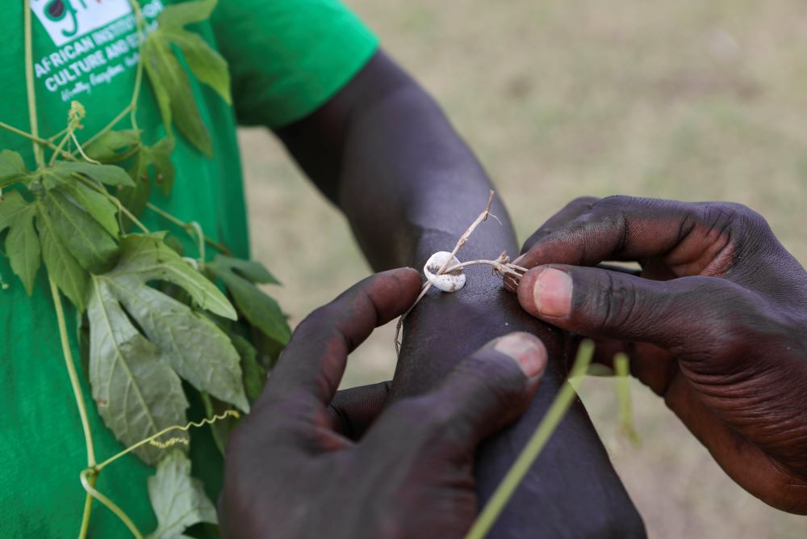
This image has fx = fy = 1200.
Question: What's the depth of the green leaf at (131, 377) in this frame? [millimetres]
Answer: 470

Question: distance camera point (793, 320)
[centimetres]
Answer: 45.3

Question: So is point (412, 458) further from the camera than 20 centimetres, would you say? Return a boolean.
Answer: True

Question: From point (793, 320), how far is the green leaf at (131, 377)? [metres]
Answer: 0.256

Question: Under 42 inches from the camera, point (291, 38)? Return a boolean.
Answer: True

